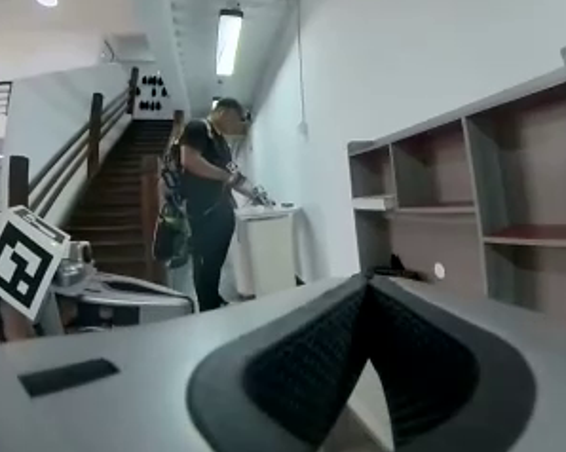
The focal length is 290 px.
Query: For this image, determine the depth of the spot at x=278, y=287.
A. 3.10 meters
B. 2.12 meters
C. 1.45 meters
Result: B
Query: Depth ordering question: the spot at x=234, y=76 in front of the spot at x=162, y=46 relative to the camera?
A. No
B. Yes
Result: A
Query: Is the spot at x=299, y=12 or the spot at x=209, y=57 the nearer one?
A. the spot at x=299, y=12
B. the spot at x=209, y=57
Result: A
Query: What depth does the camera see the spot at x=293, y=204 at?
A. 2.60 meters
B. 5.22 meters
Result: A
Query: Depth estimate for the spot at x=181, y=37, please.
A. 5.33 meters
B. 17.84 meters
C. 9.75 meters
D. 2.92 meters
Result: D
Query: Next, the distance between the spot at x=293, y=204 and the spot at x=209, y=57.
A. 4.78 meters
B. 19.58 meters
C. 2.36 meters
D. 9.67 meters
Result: C
